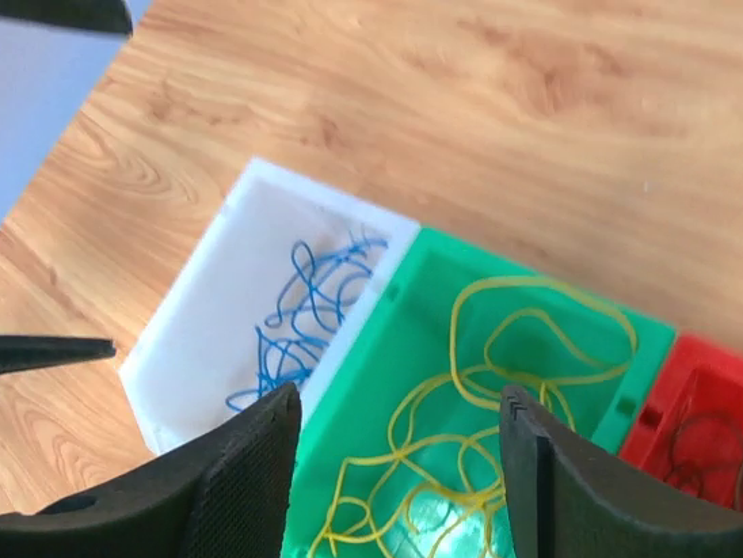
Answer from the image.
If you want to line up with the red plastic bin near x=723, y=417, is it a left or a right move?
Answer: Right.
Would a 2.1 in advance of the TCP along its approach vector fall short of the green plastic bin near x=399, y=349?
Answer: Yep.
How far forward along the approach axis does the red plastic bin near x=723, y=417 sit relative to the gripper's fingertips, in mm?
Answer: Roughly 46 mm.
